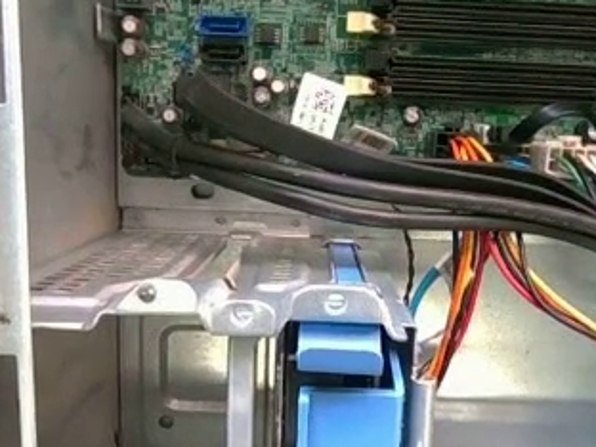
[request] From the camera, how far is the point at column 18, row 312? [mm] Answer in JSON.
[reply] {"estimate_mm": 138}
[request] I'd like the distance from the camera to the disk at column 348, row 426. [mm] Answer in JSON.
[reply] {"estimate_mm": 149}
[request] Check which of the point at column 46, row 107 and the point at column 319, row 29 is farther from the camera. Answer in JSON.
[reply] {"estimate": "point at column 319, row 29"}
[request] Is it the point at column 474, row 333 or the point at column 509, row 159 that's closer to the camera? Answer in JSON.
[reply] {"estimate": "point at column 509, row 159"}
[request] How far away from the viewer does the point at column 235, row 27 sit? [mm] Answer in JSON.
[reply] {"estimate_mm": 270}
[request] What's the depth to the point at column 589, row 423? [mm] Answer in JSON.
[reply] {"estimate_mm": 310}
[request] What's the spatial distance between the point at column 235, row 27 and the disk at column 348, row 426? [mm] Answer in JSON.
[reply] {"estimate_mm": 165}
